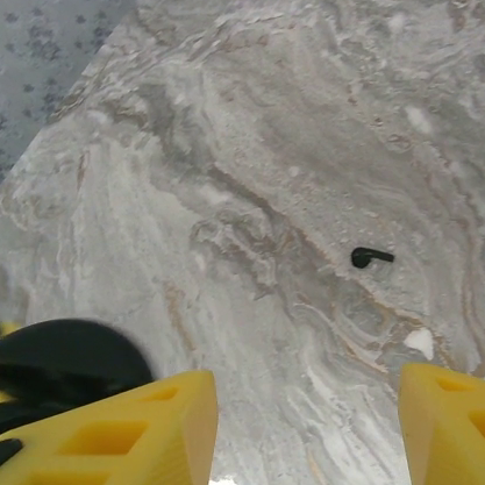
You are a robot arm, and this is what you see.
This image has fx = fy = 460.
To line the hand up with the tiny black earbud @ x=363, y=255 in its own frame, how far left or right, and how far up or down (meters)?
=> It's 0.044 m to the right and 0.104 m down in the gripper's frame.
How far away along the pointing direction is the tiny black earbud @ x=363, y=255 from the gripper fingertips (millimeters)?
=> Looks like 225 mm.
